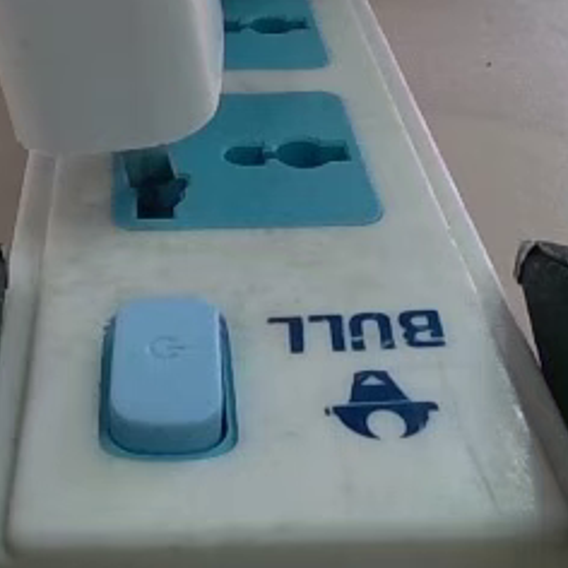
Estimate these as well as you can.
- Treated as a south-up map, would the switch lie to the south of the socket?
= no
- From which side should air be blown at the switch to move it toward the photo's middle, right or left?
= left
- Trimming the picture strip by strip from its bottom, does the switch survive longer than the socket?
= no
